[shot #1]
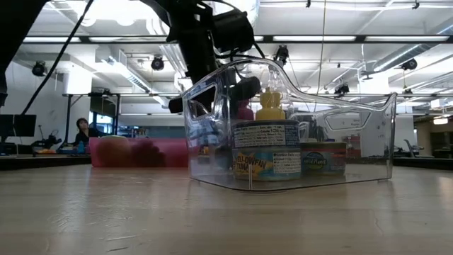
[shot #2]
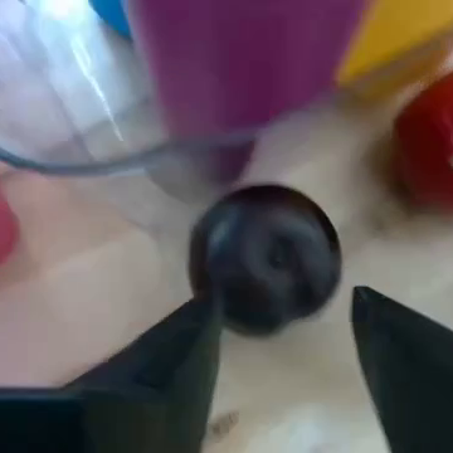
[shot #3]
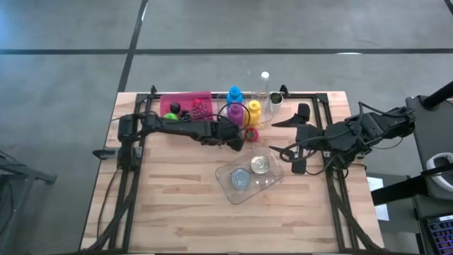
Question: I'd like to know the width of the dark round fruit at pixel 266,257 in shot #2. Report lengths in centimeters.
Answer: 5.3 cm

